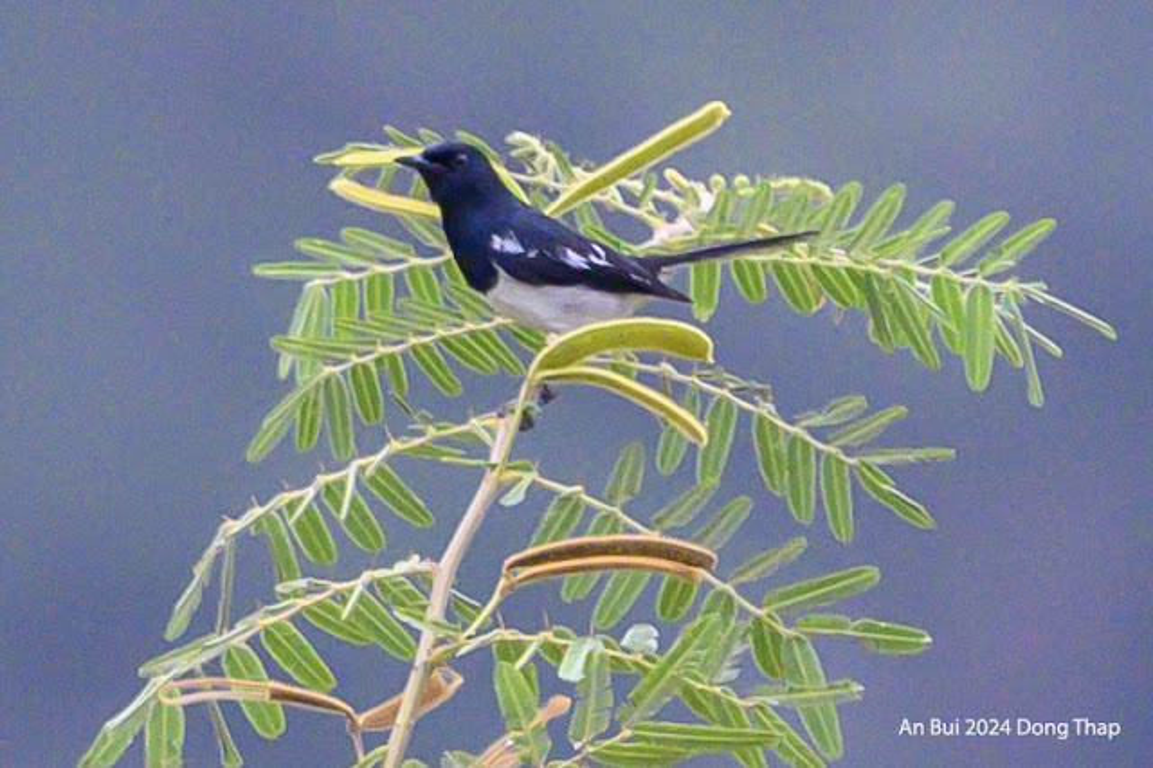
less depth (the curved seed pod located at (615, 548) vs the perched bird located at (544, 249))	The curved seed pod.
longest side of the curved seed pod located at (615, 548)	8 cm.
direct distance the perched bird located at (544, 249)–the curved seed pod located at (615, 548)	29 cm.
